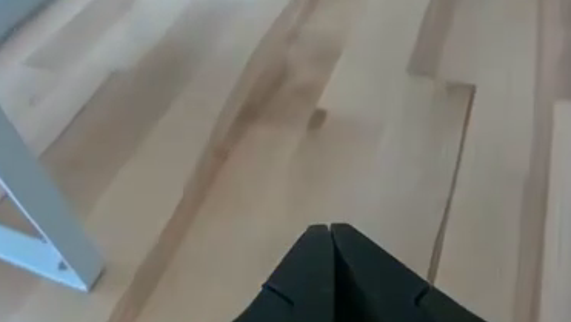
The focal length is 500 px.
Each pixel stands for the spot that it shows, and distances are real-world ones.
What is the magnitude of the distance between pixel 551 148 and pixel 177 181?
0.200 metres

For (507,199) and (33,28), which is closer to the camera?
(507,199)

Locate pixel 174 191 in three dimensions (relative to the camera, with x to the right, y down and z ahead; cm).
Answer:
(-5.9, 1.6, 26.7)

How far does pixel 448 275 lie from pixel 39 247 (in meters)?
0.198

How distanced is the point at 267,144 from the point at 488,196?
120 mm

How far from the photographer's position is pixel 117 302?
227mm

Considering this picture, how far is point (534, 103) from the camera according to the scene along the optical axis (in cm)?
28.5

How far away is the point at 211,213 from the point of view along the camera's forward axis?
25.5 centimetres

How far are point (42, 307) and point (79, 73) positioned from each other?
17.5 centimetres

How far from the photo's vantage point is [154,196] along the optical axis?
0.266 metres

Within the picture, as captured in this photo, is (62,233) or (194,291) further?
(194,291)

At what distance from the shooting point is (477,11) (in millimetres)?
347

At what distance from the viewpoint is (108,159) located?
287mm

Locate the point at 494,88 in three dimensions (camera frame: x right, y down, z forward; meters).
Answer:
(0.125, -0.043, 0.295)

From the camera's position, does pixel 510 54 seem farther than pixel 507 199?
Yes

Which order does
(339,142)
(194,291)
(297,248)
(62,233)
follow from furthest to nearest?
1. (339,142)
2. (194,291)
3. (62,233)
4. (297,248)

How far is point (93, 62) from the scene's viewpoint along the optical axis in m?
0.351

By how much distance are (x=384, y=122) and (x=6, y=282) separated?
0.696ft

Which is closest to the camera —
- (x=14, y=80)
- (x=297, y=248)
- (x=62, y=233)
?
(x=297, y=248)

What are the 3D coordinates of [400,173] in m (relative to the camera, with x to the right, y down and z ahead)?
(0.060, 0.006, 0.261)

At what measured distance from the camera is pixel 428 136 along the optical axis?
27.6cm

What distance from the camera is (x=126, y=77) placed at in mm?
335

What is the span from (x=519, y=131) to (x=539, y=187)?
0.038 m
